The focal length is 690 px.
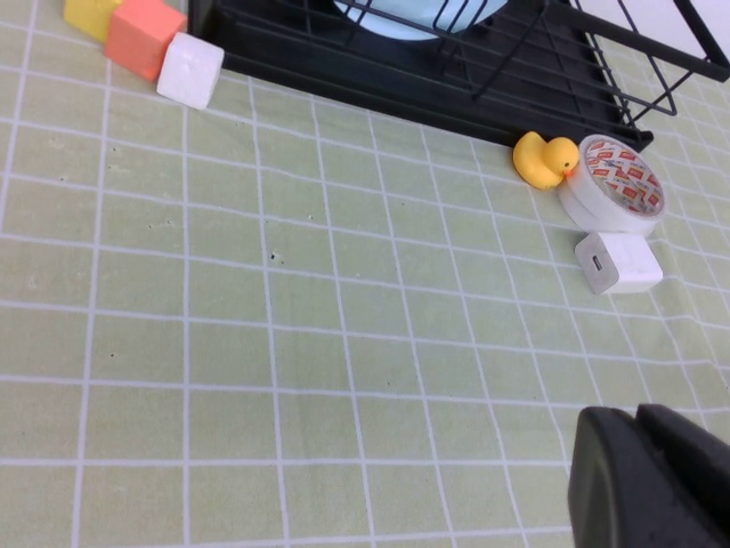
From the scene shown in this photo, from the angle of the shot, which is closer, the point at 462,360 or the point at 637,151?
the point at 462,360

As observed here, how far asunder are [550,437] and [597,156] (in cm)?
27.6

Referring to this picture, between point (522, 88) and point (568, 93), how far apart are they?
52mm

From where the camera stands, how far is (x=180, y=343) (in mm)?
370

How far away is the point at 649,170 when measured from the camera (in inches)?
23.99

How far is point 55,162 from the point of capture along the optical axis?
401 millimetres

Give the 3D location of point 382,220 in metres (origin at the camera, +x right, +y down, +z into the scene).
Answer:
(0.016, -0.044, 0.486)

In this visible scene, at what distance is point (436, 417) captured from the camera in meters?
0.414

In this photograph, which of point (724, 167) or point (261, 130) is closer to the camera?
point (261, 130)

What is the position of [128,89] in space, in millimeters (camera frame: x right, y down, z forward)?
(-152, -127, 455)

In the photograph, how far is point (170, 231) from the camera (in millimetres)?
408

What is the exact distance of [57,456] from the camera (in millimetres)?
314

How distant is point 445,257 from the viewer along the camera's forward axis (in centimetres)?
49.4

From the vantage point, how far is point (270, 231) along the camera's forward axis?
440 millimetres

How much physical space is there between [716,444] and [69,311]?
0.326 m

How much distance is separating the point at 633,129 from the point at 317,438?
45.2 centimetres

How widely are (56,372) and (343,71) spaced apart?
0.317 m

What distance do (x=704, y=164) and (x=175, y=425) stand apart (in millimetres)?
637

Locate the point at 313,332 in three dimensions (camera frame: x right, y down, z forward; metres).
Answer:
(-0.028, 0.029, 0.410)

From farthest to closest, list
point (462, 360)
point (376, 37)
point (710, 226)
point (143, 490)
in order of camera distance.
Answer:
point (710, 226) > point (376, 37) > point (462, 360) > point (143, 490)

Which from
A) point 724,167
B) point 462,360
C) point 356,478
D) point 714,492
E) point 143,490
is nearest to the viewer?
point 714,492

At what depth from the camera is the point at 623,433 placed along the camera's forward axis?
9.9 centimetres

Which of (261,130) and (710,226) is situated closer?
(261,130)
